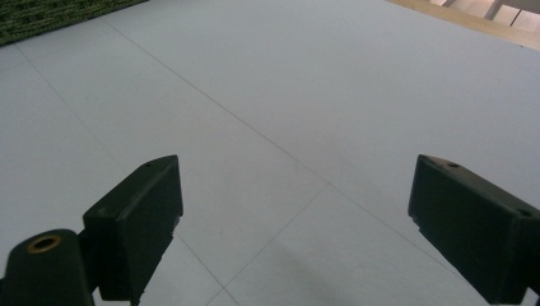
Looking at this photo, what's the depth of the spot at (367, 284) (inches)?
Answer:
about 5.9 in
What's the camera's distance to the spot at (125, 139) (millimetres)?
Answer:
about 214 mm
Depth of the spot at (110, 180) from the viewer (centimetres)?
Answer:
about 19.0 cm
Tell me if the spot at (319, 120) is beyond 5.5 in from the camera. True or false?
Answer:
true
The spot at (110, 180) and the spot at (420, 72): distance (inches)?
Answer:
about 11.5 in
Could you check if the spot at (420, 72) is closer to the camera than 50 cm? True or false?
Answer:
true
